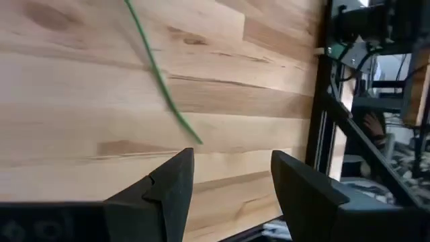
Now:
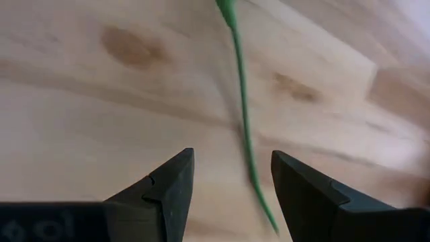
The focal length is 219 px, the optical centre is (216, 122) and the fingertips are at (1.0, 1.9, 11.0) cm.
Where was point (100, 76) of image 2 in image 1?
[31, 39]
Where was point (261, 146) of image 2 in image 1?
[171, 82]
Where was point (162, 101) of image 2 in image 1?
[86, 55]
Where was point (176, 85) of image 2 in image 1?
[93, 41]
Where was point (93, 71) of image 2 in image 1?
[24, 36]
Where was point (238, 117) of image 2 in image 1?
[148, 62]
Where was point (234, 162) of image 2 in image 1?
[154, 95]
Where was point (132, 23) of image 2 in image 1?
out of view
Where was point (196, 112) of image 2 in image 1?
[114, 61]
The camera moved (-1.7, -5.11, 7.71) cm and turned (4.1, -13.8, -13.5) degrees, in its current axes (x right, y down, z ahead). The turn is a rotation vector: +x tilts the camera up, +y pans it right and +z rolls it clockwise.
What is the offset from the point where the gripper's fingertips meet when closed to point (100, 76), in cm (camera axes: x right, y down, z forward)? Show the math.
In image 1: (31, 39)
Lens distortion: small
Without the rotation = (31, 39) rotated by (-4.1, 13.8, 13.5) degrees = (128, 38)
Parallax in y = 38 − 76 = -38 px
Pixels from centre = 38 − 122 = -84 px
Depth = (focal length × move down − pixels from centre × move ahead) / parallax = (219 × (-5.11) − (-84) × 7.71) / (-38) = (-1119.09 − (-647.64)) / (-38) = -471.45 / (-38) = 12.4 cm
Right of the camera = (x − centre x) × depth / focal length = (100 − 216) × 12.4 / 219 = -6.6 cm
Down from the camera = (y − centre y) × depth / focal length = (76 − 122) × 12.4 / 219 = -2.6 cm
From the fingertips = (right, down, depth) − fingertips = (-6.6, -2.6, 12.4) − (1.0, 1.9, 11.0) = (-7.6, -4.5, 1.4) cm
Would closing now pinch that exact spot? no
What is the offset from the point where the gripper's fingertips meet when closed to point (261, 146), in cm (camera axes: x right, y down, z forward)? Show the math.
In image 1: (171, 82)
Lens distortion: small
Without the rotation = (171, 82) rotated by (-4.1, 13.8, 13.5) degrees = (233, 95)
Parallax in y = 95 − 146 = -51 px
Pixels from centre = 95 − 122 = -27 px
Depth = (focal length × move down − pixels from centre × move ahead) / parallax = (219 × (-5.11) − (-27) × 7.71) / (-51) = (-1119.09 − (-208.17)) / (-51) = -910.92 / (-51) = 17.9 cm
Right of the camera = (x − centre x) × depth / focal length = (261 − 216) × 17.9 / 219 = 3.7 cm
Down from the camera = (y − centre y) × depth / focal length = (146 − 122) × 17.9 / 219 = 2.0 cm
From the fingertips = (right, down, depth) − fingertips = (3.7, 2.0, 17.9) − (1.0, 1.9, 11.0) = (2.7, 0.1, 6.9) cm
Would closing now pinch that exact spot? no
